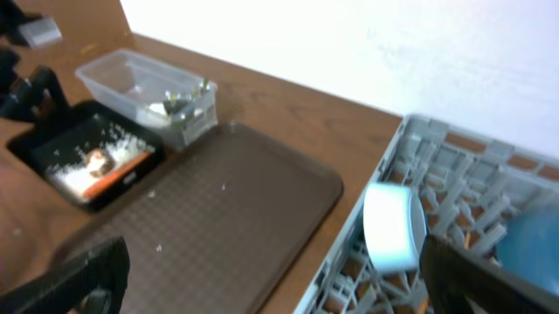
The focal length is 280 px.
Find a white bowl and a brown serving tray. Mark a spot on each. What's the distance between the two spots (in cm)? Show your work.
White bowl: pixel (395, 226), depth ≈ 31.9 cm
Brown serving tray: pixel (218, 219), depth ≈ 46.3 cm
Difference in the image plane ≈ 23.0 cm
Depth difference = 46.3 - 31.9 = 14.4 cm
Total distance = sqrt(difference in the image plane^2 + depth difference^2) = sqrt(23.0^2 + 14.4^2) = 27.1 cm
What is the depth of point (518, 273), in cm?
32.0
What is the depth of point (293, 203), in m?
0.482
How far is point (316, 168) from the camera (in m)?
0.529
